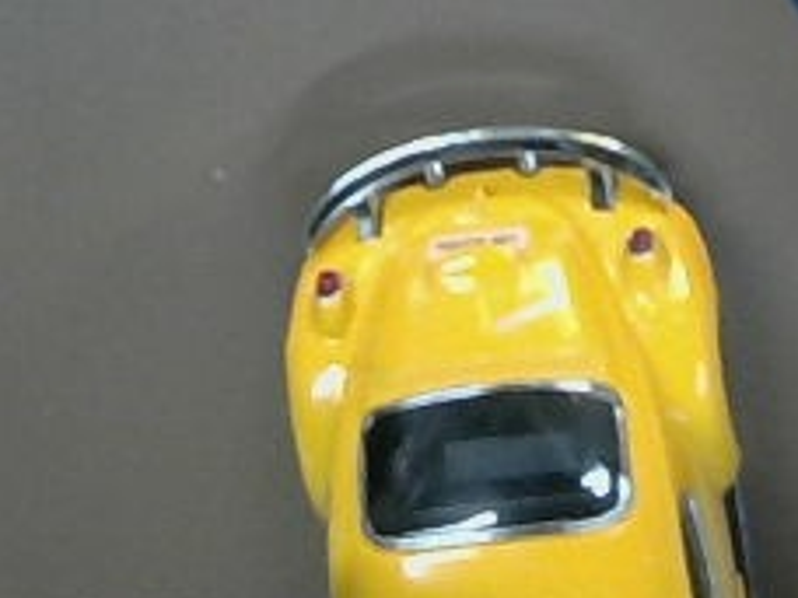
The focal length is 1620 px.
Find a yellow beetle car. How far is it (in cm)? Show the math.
Pixel: (516, 449)
Edges: (331, 569), (733, 509)
Size in the image = √((733 − 331)² + (569 − 509)²) = 406 px
Real size ≈ 4.3 cm
Depth = focal length × real size / size in the image = 1620 × 4.3 / 406 = 17.2 cm
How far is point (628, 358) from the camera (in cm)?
16.4
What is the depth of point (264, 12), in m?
0.188
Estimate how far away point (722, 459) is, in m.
0.171
